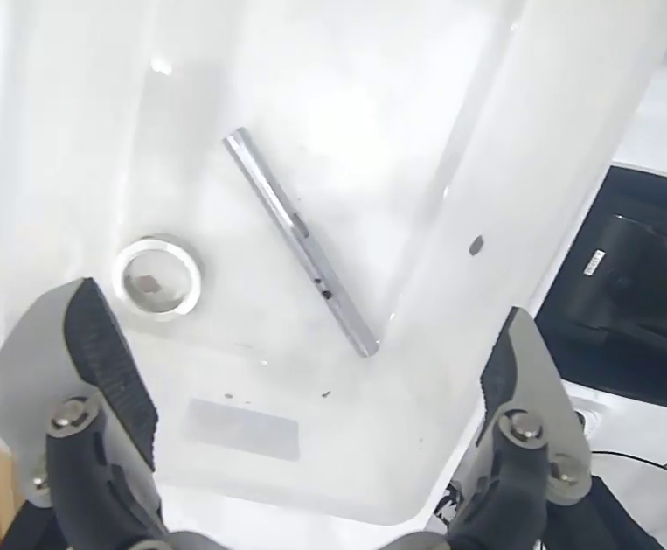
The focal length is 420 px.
The estimated depth of point (95,543) from the camera is 6.0 centimeters.
In the comparison between point (357,360) and point (136,102), the closer to the camera is point (136,102).
Of point (147,351) and point (22,176), the more remote from the camera is point (147,351).
